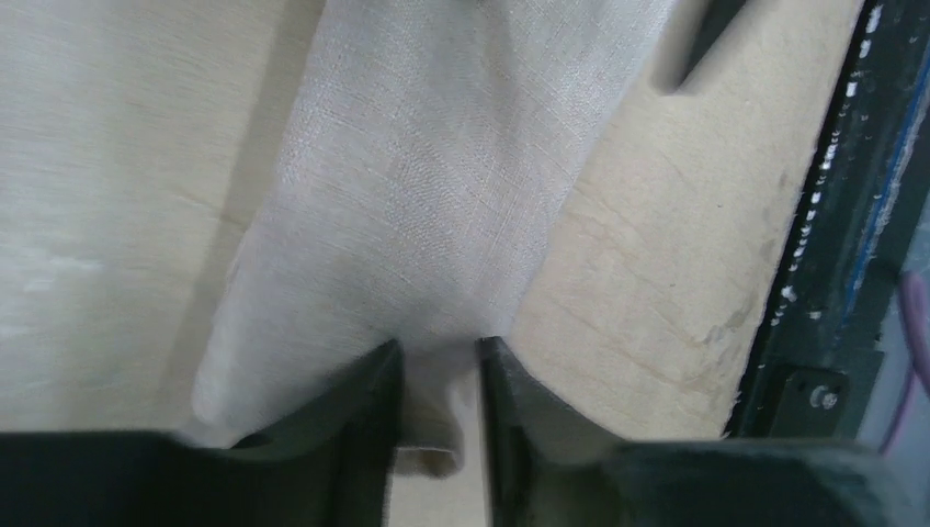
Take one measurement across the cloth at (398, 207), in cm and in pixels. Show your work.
Actual span ~ 9.5 cm
Opposite edges: (277, 163), (541, 259)
Apparent span = sqrt((541 - 277)**2 + (259 - 163)**2) = 281 px
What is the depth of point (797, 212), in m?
0.247
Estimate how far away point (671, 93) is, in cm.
19.2
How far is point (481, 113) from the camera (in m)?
0.147
